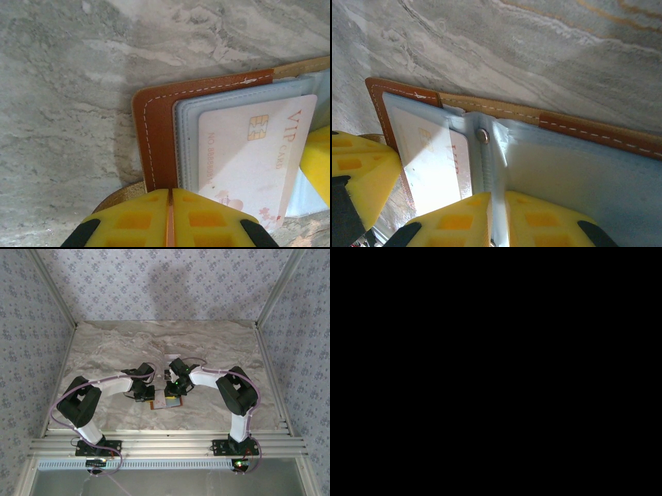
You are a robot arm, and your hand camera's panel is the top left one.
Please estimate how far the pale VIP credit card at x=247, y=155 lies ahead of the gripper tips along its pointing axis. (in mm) Estimated 7 mm.
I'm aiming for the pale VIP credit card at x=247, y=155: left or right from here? Confirmed: right.
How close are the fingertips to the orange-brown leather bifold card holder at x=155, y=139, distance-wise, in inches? 1.3 in away.
